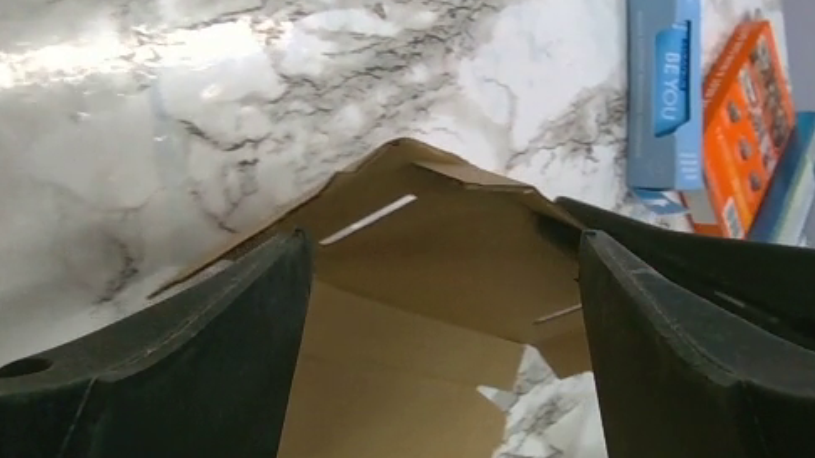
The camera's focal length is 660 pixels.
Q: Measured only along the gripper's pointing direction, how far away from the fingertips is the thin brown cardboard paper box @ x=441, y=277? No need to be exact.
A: Approximately 4 centimetres
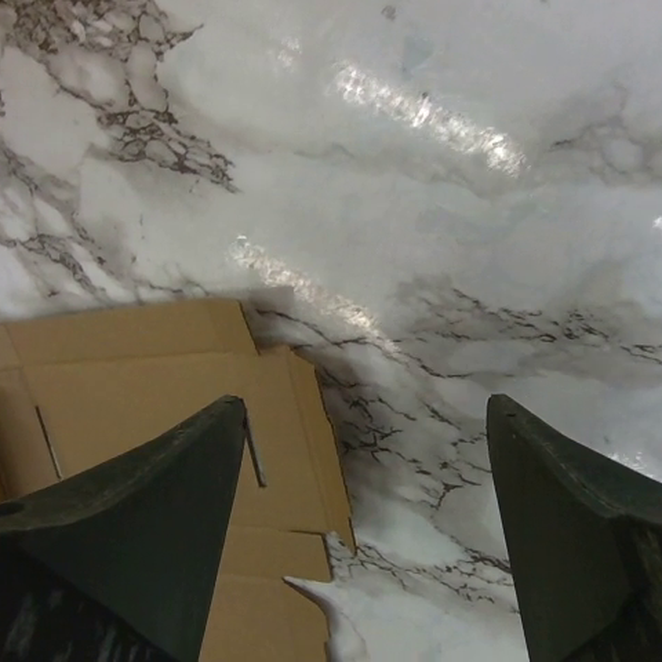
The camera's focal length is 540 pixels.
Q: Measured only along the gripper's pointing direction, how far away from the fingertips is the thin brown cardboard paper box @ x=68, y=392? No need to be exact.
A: Approximately 7 centimetres
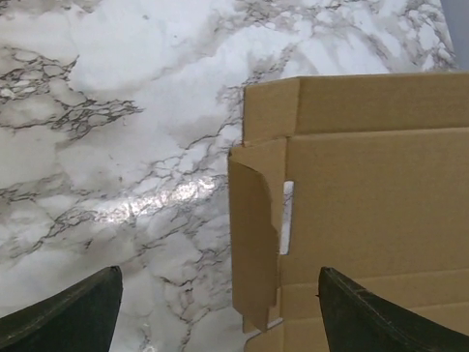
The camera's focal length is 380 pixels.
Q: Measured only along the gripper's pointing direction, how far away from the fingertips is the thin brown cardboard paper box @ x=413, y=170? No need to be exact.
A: Approximately 5 centimetres
